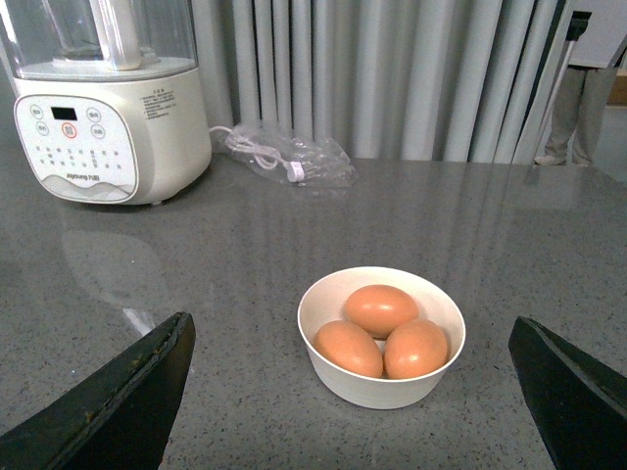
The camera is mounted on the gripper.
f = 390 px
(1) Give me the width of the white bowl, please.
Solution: 113 mm
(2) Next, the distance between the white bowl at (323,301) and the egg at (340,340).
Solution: 49 mm
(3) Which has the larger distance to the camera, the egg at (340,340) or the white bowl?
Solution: The white bowl
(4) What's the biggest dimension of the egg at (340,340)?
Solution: 50 mm
